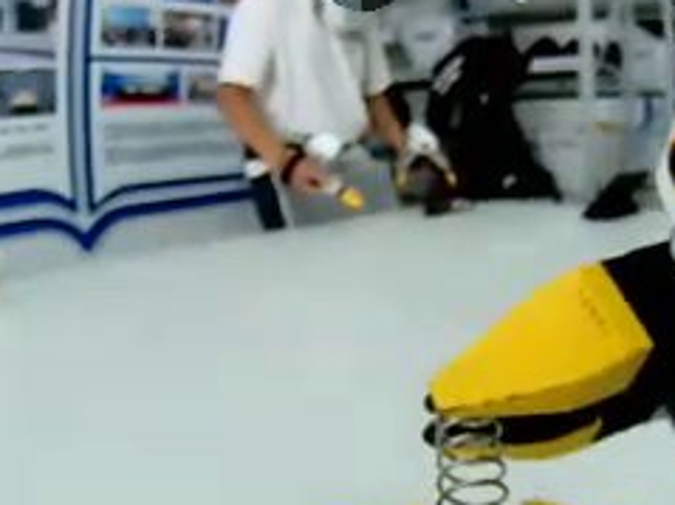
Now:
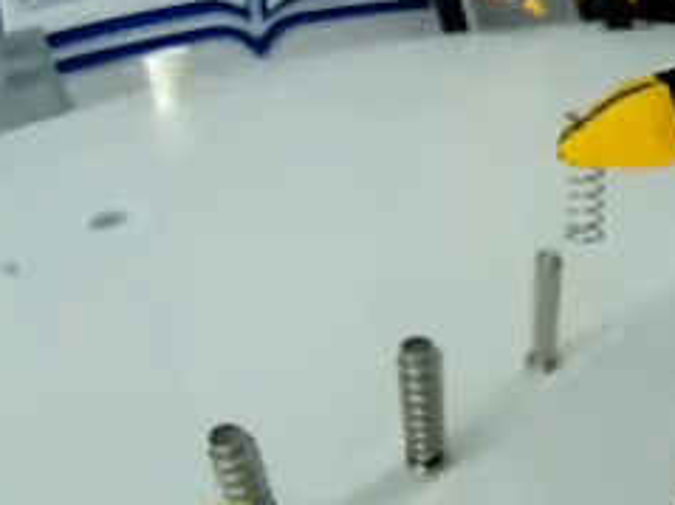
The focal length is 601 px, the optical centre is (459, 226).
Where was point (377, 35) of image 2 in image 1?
[201, 230]
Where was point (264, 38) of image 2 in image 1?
[90, 231]
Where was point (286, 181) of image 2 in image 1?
[82, 420]
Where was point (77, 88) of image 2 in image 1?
out of view
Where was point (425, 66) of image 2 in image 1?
[237, 272]
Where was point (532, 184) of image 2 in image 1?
[333, 418]
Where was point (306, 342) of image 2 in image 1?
out of view
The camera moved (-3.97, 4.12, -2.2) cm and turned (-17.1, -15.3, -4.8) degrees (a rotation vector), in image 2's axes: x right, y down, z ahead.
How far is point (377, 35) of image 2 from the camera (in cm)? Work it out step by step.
In image 1: (201, 230)
Lens distortion: too large to triangulate
Depth by eye ≈ 259.9 cm
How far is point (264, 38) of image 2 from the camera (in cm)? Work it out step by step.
In image 1: (90, 231)
Lens distortion: too large to triangulate
Depth by eye ≈ 223.4 cm
